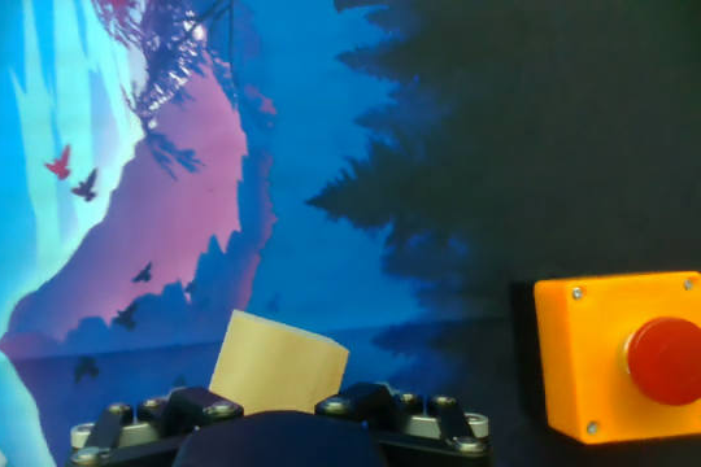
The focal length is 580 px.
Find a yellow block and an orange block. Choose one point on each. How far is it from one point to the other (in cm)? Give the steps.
Yellow block: at (281, 363), depth ≈ 27.9 cm
Orange block: at (610, 402), depth ≈ 28.0 cm
Gap in the image plane ≈ 15.8 cm
Depth gap = 28.0 - 27.9 = 0.1 cm
Straight-line distance = √(gap in the image plane² + depth gap²) = √(15.8² + 0.1²) = 15.8 cm
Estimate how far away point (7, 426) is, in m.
0.32
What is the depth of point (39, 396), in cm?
32.3
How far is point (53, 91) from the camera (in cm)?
33.8
